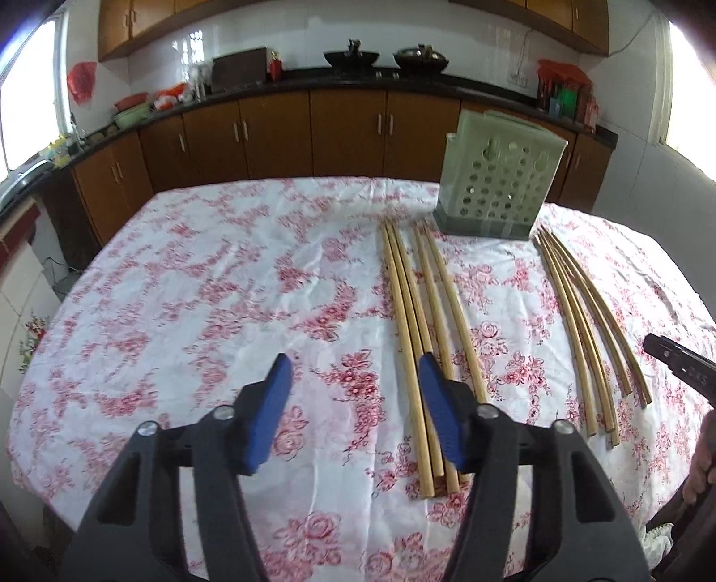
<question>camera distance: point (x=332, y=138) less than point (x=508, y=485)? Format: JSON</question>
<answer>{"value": false}</answer>
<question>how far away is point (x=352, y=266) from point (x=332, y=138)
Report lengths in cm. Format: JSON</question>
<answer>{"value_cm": 125.2}</answer>
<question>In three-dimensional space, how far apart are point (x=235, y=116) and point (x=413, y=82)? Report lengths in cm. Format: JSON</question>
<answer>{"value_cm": 93.3}</answer>
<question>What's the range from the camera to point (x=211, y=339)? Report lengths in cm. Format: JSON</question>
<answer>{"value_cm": 19.0}</answer>
